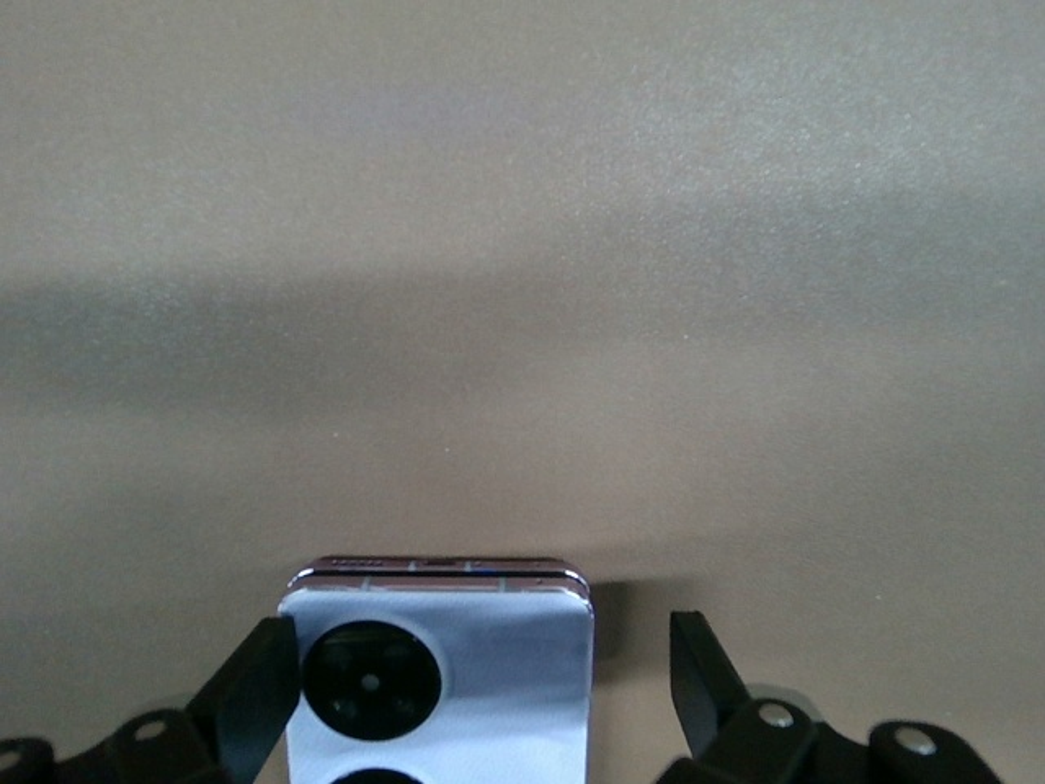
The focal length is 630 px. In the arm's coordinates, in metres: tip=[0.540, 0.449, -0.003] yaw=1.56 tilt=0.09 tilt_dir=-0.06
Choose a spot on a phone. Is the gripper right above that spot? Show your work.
Phone: at (438, 686)
Going straight down, the gripper lands at: (484, 624)
Offset right in the image ~ -0.010 m
Offset up in the image ~ -0.005 m
Image right, in the arm's axes = (cos(yaw), sin(yaw)) = (cos(1.56), sin(1.56)) = (0.011, 1.000)
Image up, in the arm's axes = (-sin(yaw), cos(yaw)) = (-1.000, 0.011)
Move = offset right * image right + offset up * image up = -0.010 * (0.011, 1.000) + (-0.005) * (-1.000, 0.011) = (0.005, -0.010) m
New position = tip + move = (0.540, 0.449) + (0.005, -0.010) = (0.545, 0.439) m
Distance to move = sqrt(0.005**2 + (-0.010)**2) = 0.011 m
Lined up (within 0.02 m)? 0.011 < 0.02, so yes
